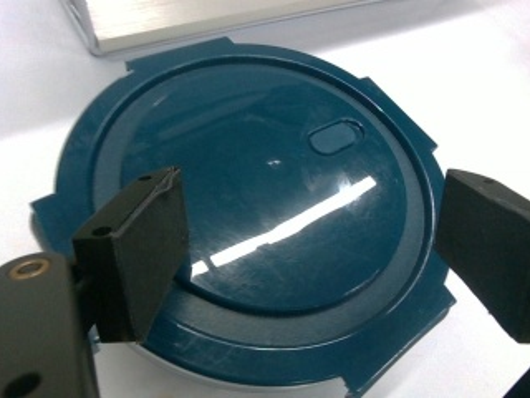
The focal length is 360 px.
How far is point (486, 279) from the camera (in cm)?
8.6
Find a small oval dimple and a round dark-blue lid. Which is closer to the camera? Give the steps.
Small oval dimple: at (335, 136), depth: about 15.0 cm
Round dark-blue lid: at (307, 296), depth: about 10.4 cm
Compare the depths: 10.4 < 15.0
Answer: round dark-blue lid
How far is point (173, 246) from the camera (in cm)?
9.2
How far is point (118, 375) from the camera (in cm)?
14.7
